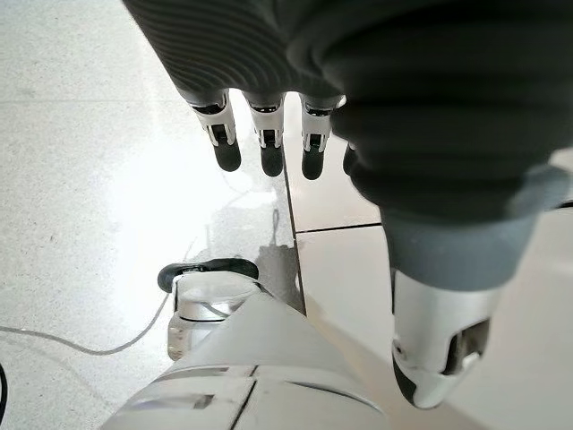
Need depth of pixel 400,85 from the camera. 5.0 cm
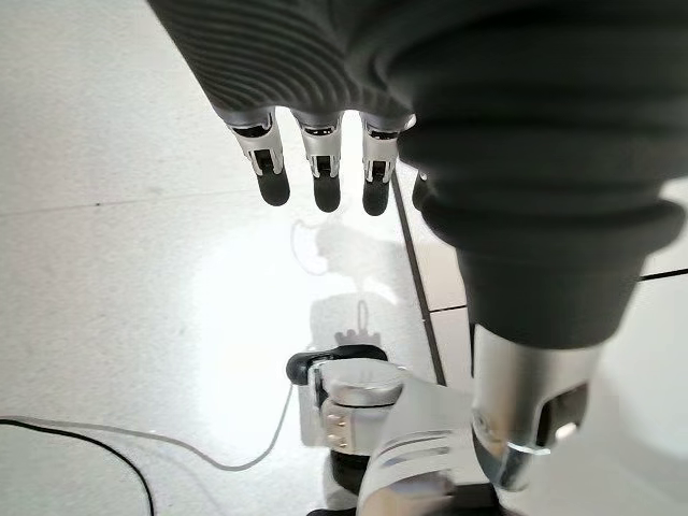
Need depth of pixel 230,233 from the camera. 65.8 cm
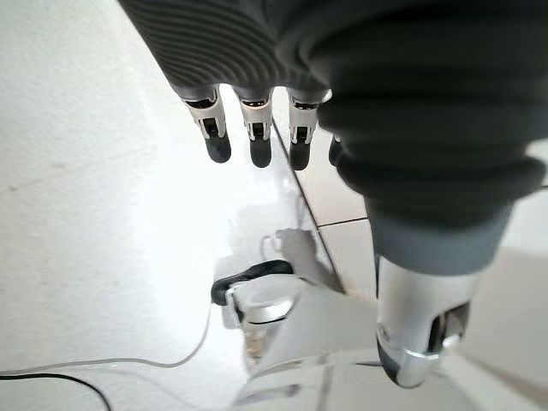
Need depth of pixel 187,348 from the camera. 58.3 cm
